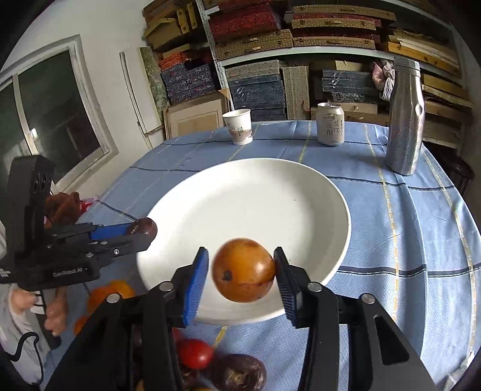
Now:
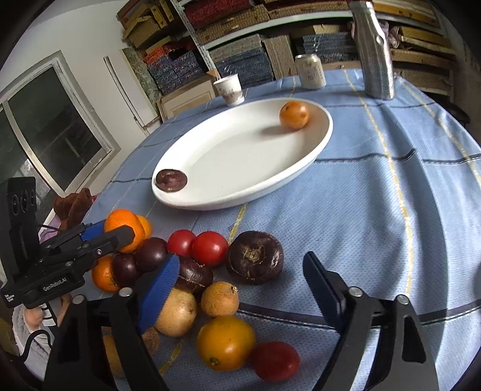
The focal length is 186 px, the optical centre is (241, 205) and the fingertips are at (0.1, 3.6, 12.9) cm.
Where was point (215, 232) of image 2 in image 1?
[201, 341]
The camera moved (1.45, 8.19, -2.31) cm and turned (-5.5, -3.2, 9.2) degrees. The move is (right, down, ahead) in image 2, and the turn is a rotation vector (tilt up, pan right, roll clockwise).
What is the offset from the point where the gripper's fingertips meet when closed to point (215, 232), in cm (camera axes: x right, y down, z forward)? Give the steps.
Same point in image 1: (201, 341)
Lens distortion: too large to triangulate
Estimated depth ≈ 15.3 cm
Right of the camera = (x - centre x) * depth / focal length = (215 - 241) * 15.3 / 186 = -2.1 cm
Down from the camera = (y - centre y) * depth / focal length = (232 - 205) * 15.3 / 186 = 2.2 cm
Offset = (right, down, depth) - fingertips = (-2.1, 2.2, 15.3) - (0.1, 3.6, 12.9) = (-2.2, -1.4, 2.4) cm
Between the fingers? no
